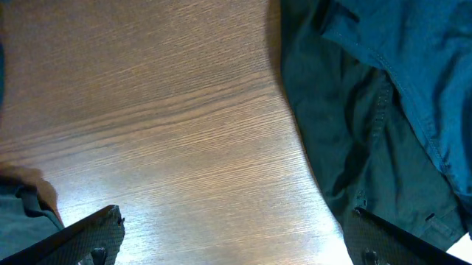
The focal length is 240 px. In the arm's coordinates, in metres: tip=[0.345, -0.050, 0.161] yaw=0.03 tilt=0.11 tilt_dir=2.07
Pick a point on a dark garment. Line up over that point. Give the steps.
Dark garment: pixel (339, 140)
Going straight down, the gripper lands at: (243, 113)
Error right in the image ~ 0.097 m
Error up in the image ~ -0.021 m
Image right, in the arm's axes = (cos(yaw), sin(yaw)) = (cos(0.03), sin(0.03)) = (1.000, 0.030)
Image up, in the arm's axes = (-sin(yaw), cos(yaw)) = (-0.030, 1.000)
Move = error right * image right + error up * image up = 0.097 * (1.000, 0.030) + (-0.021) * (-0.030, 1.000) = (0.098, -0.018) m
New position = tip + move = (0.345, -0.050) + (0.098, -0.018) = (0.443, -0.068) m
Distance to move = sqrt(0.098**2 + (-0.018)**2) = 0.100 m
Lined up before the move (within 0.02 m)? 0.100 >= 0.02, so no
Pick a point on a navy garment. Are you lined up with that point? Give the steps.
Navy garment: pixel (413, 67)
Going straight down, the gripper lands at: (243, 113)
Error right in the image ~ 0.141 m
Error up in the image ~ 0.051 m
Image right, in the arm's axes = (cos(yaw), sin(yaw)) = (cos(0.03), sin(0.03)) = (1.000, 0.030)
Image up, in the arm's axes = (-sin(yaw), cos(yaw)) = (-0.030, 1.000)
Move = error right * image right + error up * image up = 0.141 * (1.000, 0.030) + 0.051 * (-0.030, 1.000) = (0.139, 0.055) m
New position = tip + move = (0.345, -0.050) + (0.139, 0.055) = (0.484, 0.005) m
Distance to move = sqrt(0.139**2 + 0.055**2) = 0.149 m
Lined up (within 0.02 m)? 0.149 >= 0.02, so no
